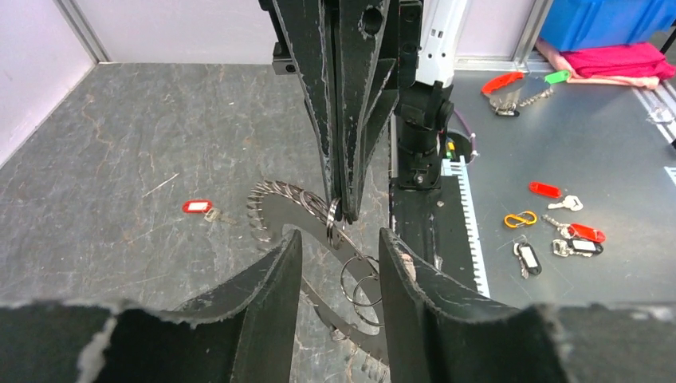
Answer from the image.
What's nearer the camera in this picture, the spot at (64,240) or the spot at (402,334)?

The spot at (402,334)

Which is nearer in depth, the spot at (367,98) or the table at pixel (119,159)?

The spot at (367,98)

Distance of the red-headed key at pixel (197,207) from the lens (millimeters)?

Around 552 millimetres

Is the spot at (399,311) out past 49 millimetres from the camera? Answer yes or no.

Yes

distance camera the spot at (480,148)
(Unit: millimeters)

Around 621 millimetres

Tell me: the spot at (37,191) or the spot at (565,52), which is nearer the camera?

The spot at (37,191)

